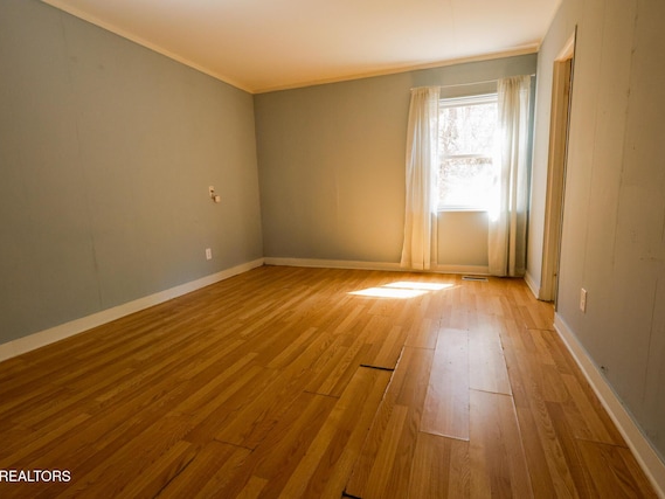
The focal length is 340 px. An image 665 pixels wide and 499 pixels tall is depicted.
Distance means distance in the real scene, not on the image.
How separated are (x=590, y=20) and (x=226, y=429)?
2.96m

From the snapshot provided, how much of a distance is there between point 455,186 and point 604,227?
2.58 metres

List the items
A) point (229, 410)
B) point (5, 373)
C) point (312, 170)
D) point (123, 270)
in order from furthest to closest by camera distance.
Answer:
point (312, 170)
point (123, 270)
point (5, 373)
point (229, 410)

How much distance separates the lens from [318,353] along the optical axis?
2262 mm

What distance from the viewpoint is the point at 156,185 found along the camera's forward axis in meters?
3.40

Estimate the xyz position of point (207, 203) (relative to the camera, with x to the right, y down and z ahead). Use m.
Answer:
(-1.49, -0.54, 4.09)

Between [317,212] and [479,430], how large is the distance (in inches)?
146

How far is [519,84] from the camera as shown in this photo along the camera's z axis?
3.67m

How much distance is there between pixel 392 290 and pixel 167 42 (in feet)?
10.9

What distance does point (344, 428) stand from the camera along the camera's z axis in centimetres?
153

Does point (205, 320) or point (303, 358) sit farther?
point (205, 320)

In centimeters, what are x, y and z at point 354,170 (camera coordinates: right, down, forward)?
(30, -107, 456)

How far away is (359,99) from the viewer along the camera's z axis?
4389 mm

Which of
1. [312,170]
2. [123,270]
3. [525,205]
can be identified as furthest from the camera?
[312,170]

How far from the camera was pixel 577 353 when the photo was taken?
2.01 m

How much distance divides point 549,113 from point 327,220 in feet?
9.27

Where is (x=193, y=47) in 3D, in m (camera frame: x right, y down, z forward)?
(-1.39, -2.02, 3.42)

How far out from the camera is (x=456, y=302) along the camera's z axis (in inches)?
126

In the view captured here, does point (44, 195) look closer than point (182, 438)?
No

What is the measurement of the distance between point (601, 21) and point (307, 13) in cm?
206

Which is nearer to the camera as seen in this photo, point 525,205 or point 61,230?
point 61,230

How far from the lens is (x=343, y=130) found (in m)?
4.52

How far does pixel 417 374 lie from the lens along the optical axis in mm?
1960
